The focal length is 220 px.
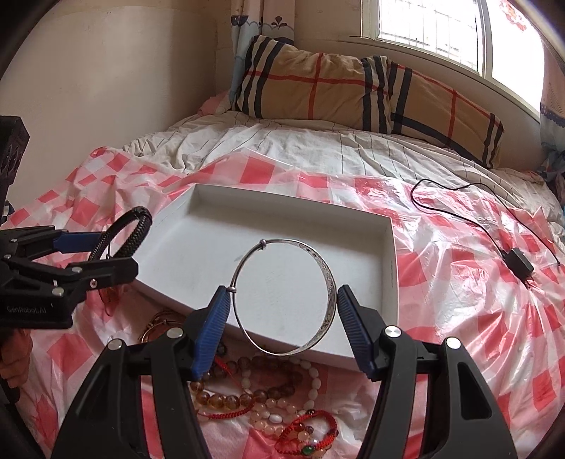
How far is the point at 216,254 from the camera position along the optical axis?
25.0cm

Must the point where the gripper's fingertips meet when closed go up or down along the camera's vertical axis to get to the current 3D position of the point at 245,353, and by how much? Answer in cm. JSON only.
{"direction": "down", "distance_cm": 6.2}

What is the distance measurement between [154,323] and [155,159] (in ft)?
1.664

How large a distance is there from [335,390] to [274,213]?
0.230 meters

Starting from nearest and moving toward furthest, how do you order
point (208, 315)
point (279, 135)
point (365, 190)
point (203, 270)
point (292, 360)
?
1. point (208, 315)
2. point (292, 360)
3. point (203, 270)
4. point (365, 190)
5. point (279, 135)

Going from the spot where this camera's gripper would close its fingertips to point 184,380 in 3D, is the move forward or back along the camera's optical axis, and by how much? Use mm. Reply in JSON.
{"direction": "back", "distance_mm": 76}

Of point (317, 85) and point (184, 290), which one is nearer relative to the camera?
point (184, 290)

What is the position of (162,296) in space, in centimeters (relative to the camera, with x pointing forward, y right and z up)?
(17.1, -11.0, -5.4)

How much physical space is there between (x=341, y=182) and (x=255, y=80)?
64.1 cm

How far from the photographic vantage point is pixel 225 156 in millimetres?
393

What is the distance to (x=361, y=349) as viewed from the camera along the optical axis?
2.87 inches

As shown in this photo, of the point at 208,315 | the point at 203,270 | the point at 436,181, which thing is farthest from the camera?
the point at 436,181

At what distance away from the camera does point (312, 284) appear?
22.0 centimetres

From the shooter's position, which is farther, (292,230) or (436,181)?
(436,181)

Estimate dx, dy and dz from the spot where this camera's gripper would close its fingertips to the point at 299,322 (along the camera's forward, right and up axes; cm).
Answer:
(6.0, 1.4, -4.2)

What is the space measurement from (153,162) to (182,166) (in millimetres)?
91

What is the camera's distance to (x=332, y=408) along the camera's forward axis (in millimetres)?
128

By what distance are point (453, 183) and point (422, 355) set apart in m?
0.582

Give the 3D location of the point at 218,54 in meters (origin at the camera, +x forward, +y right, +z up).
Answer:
(0.842, -0.360, 1.003)

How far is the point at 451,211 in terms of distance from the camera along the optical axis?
1.096ft

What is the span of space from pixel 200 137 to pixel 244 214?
49.3 centimetres

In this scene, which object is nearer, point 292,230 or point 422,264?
point 422,264

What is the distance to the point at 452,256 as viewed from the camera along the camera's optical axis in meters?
0.220

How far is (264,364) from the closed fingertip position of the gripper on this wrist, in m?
0.074

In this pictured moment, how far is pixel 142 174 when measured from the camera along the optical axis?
0.414 m

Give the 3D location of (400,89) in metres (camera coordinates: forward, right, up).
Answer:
(0.609, 0.455, 0.575)

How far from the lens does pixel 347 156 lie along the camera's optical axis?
535mm
